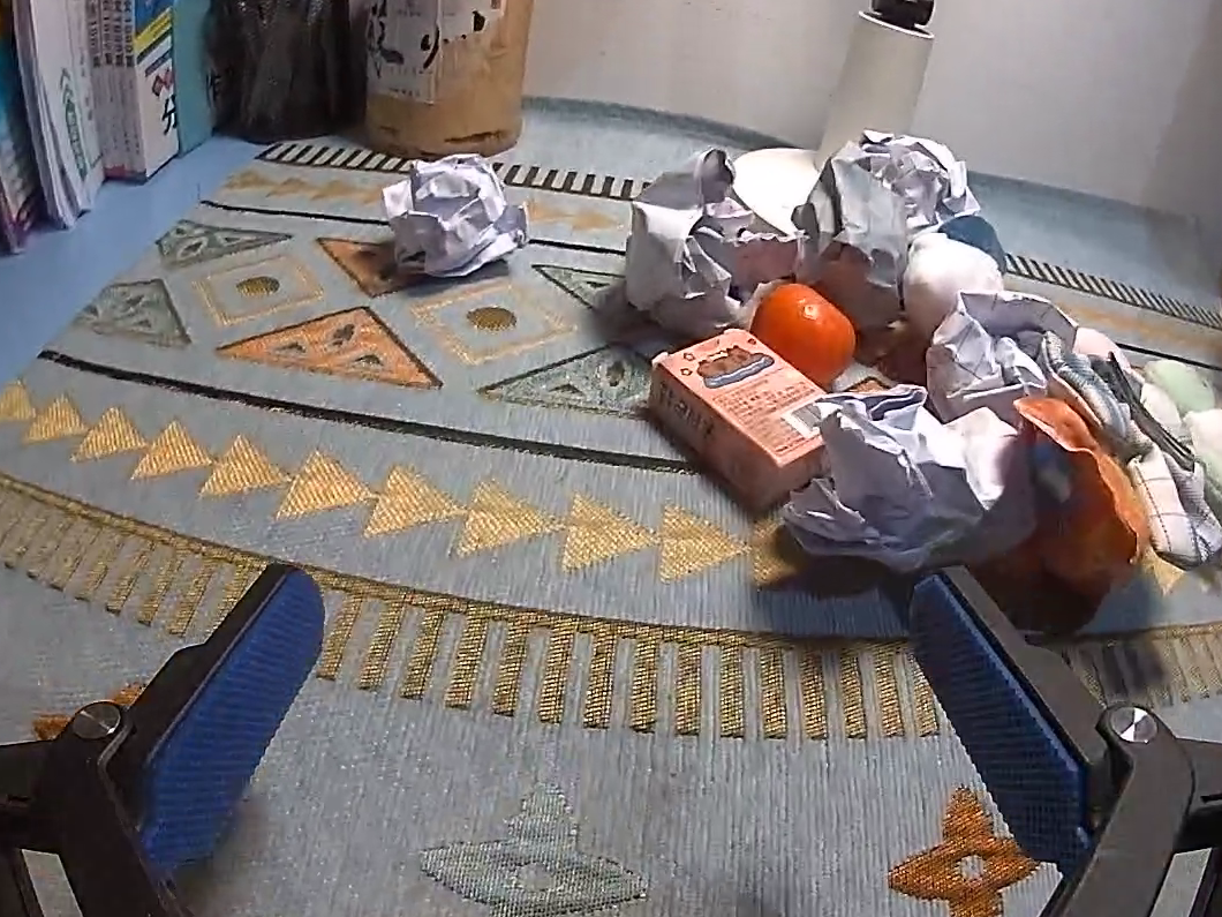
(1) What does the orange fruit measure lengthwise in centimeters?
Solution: Approximately 3.9 centimetres.
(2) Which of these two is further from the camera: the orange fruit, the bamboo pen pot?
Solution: The bamboo pen pot is the more distant one.
